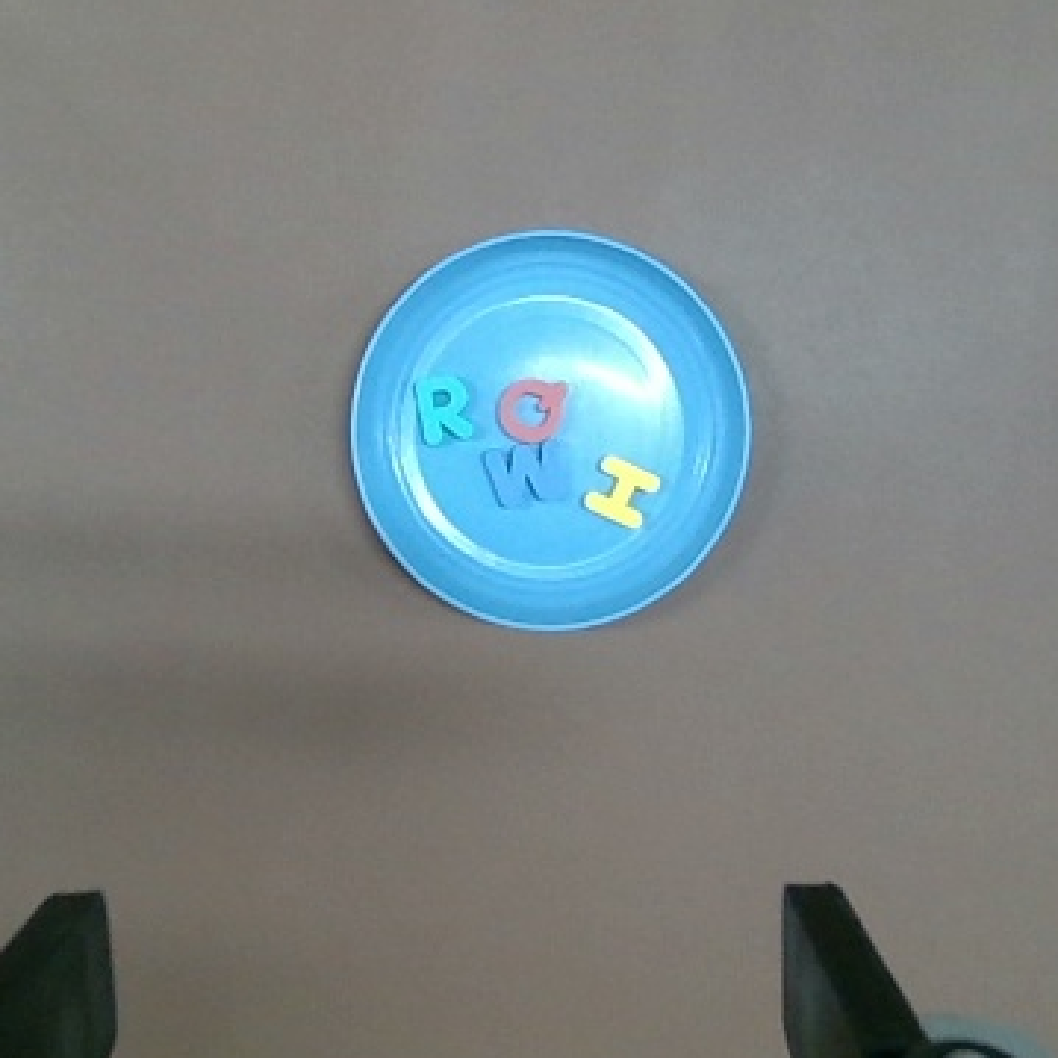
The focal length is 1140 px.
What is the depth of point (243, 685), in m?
0.599
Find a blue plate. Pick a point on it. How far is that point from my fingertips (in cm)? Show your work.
Where the fingertips would meet: at (449, 903), depth ≈ 16.4 cm
Blue plate: at (546, 564), depth ≈ 58.4 cm
Ahead = object depth − fingertip depth = 58.4 − 16.4 = 42.0 cm
Right of the fingertips ≈ 2.2 cm
Down from the fingertips ≈ -2.1 cm
Straight-line distance = √(ahead² + right² + down²) = √(42.0² + 2.2² + (-2.1)²) = 42.1 cm
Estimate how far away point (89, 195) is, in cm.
58.3
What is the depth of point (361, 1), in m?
0.575
